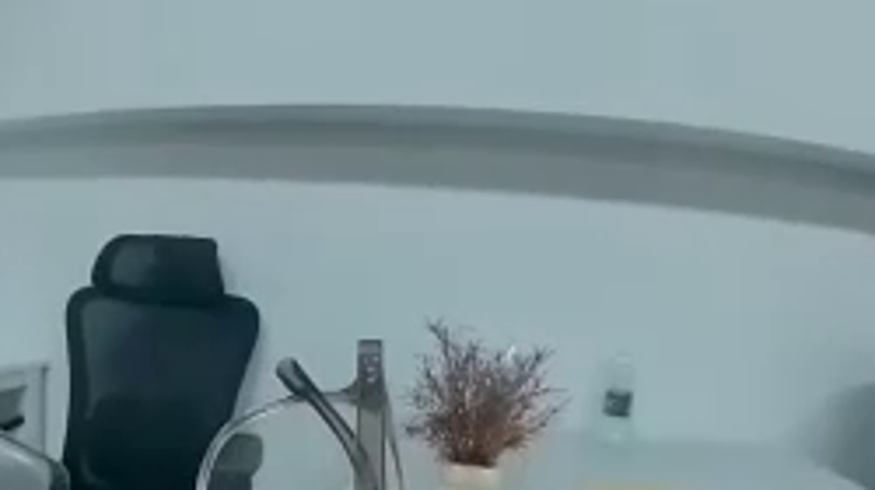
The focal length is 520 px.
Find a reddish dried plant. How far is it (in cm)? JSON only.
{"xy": [484, 400], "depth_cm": 71.2}
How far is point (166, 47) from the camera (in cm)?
130.8
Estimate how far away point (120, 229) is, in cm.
149.1
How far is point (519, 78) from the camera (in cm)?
113.7
